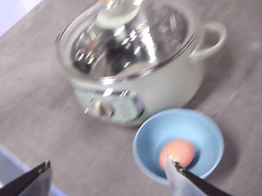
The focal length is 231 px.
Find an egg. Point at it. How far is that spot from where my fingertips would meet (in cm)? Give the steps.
Where the fingertips would meet: pixel (110, 166), depth ≈ 13.4 cm
Egg: pixel (177, 151), depth ≈ 34.0 cm
Forward = object depth - fingertip depth = 34.0 - 13.4 = 20.6 cm
Right of the fingertips ≈ 9.8 cm
Down from the fingertips ≈ 1.8 cm
Distance = √(forward² + right² + down²) = √(20.6² + 9.8² + 1.8²) = 22.9 cm
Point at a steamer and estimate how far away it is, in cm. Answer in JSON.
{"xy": [147, 87], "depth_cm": 33.0}
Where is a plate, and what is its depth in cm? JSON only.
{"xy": [199, 131], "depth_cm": 35.7}
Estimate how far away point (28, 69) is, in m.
0.657
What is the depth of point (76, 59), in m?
0.412
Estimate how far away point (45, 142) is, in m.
0.481
